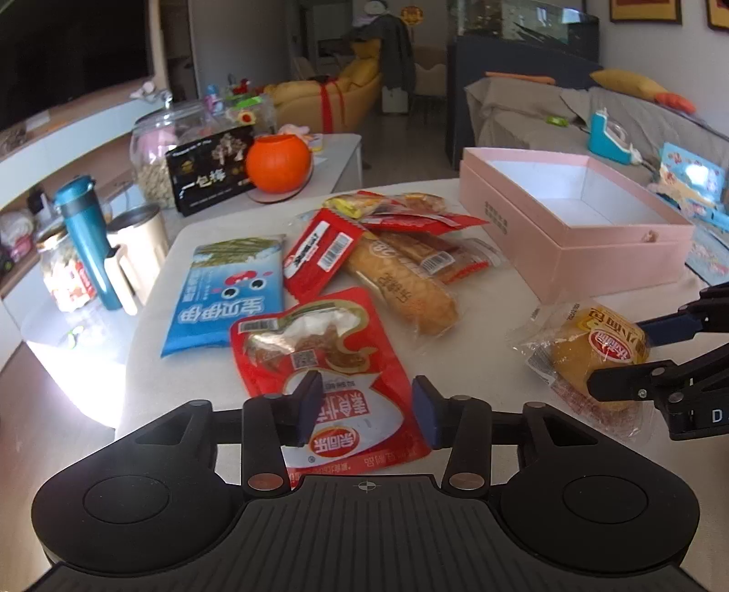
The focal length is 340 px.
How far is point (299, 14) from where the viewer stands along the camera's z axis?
4280 mm

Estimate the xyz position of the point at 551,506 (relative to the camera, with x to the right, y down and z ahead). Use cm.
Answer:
(3.5, 3.8, 4.8)

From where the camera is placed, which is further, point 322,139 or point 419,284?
point 322,139

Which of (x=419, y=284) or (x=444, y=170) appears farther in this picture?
(x=444, y=170)

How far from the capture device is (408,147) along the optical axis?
8.212 feet

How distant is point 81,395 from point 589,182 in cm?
75.0

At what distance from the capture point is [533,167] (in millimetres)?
385

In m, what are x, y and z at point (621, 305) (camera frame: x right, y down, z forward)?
(0.219, 0.004, 0.232)

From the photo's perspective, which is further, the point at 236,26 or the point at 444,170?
the point at 236,26

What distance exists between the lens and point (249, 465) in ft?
0.21

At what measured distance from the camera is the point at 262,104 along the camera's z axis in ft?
2.37

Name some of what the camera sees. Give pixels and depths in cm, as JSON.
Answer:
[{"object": "blue packet", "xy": [228, 292], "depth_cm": 24.7}, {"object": "orange bowl", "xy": [279, 164], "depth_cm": 68.4}, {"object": "long bread roll", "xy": [401, 283], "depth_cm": 22.3}, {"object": "red meat-snack pouch", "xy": [319, 355], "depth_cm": 18.6}, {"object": "sofa", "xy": [524, 129], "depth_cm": 122.6}, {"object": "teal bottle", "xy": [87, 237], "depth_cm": 36.5}]

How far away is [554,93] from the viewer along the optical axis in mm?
1431

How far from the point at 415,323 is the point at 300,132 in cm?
104.8

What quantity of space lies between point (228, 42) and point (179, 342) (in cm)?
395.5

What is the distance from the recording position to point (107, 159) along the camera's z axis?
1.57 metres

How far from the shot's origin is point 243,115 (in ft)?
2.34

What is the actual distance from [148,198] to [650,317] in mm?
992
